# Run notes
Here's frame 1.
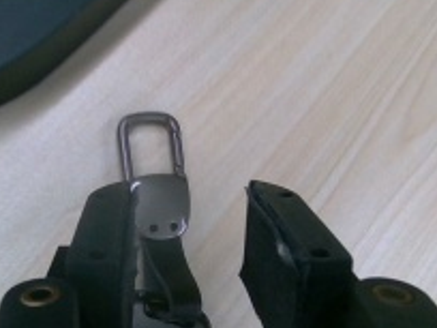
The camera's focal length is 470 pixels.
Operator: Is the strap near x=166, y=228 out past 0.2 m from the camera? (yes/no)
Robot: no
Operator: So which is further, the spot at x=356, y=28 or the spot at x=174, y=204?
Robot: The spot at x=356, y=28 is further.
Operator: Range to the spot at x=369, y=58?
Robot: About 0.193 m from the camera.
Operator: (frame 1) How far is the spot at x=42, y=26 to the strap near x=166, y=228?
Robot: Just about 0.081 m.
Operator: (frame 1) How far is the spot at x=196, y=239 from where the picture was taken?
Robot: 0.159 m, roughly.
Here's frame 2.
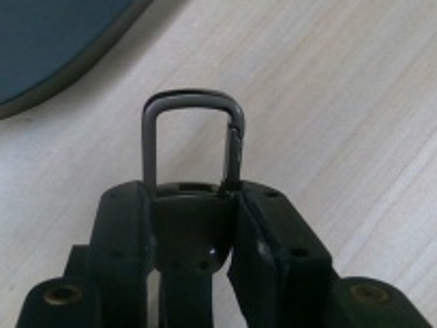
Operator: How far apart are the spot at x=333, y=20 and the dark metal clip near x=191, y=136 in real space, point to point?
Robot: It's about 0.058 m.
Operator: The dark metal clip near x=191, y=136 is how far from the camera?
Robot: Somewhere near 0.149 m.
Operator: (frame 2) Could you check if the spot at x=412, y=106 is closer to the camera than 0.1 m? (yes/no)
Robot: no
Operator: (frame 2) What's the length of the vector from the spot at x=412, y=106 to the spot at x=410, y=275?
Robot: approx 0.057 m
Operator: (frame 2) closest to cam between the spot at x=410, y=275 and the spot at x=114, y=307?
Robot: That would be the spot at x=114, y=307.
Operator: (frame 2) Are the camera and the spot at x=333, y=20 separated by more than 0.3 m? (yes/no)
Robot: no
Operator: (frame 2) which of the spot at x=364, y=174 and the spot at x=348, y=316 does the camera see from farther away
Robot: the spot at x=364, y=174
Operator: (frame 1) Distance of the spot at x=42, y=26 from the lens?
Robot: Somewhere near 0.154 m.
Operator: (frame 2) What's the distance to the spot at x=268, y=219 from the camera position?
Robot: Close to 0.089 m.
